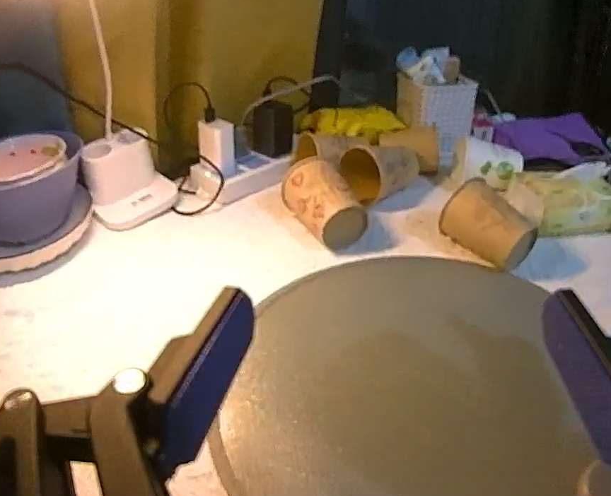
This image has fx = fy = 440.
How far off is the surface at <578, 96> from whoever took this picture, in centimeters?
95.4 cm.
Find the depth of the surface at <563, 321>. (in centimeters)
9.5 cm.
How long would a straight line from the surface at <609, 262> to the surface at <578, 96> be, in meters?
0.822 m.
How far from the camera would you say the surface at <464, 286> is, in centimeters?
37.3 cm.
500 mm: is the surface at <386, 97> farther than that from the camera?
Yep.
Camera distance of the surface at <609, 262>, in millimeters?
385 mm.
